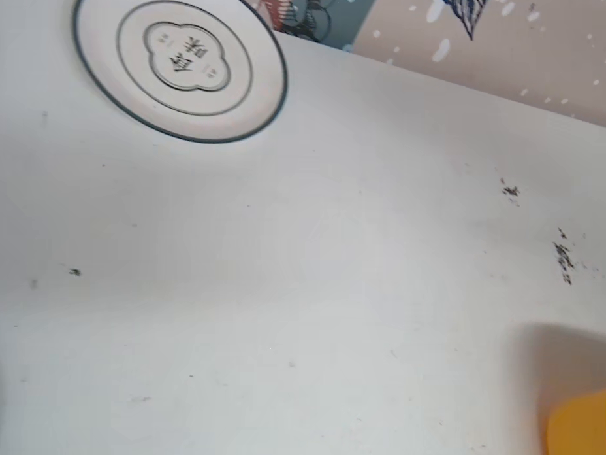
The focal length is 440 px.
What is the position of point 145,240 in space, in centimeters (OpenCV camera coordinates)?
(-11.0, 0.9, 30.1)

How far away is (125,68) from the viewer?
353mm

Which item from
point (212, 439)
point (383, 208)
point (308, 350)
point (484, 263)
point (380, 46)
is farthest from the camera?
point (380, 46)

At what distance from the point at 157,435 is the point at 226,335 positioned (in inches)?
2.88

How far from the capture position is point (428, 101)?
0.527m

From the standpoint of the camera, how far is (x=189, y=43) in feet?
1.292

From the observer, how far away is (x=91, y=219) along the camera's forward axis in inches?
11.45

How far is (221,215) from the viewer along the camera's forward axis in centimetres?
33.7

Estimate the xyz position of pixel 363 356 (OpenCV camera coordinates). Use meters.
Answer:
(0.046, 0.094, 0.342)

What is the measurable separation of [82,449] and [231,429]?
0.087 m

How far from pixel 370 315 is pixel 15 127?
0.293 metres

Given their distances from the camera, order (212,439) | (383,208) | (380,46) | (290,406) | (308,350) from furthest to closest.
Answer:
(380,46)
(383,208)
(308,350)
(290,406)
(212,439)

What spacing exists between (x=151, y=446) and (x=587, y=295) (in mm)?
479

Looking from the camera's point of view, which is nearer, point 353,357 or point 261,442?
point 261,442

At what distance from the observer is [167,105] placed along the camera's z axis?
1.176 ft

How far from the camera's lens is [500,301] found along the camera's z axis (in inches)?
17.24

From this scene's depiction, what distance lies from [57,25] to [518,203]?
0.490 meters

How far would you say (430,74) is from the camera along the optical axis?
0.571 metres

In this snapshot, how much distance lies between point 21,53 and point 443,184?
0.396 metres

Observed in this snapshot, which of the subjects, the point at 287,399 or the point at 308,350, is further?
the point at 308,350

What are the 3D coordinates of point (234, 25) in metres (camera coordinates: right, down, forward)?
(-0.066, -0.177, 0.421)

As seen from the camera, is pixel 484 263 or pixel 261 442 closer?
pixel 261 442

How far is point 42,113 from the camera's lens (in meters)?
0.308
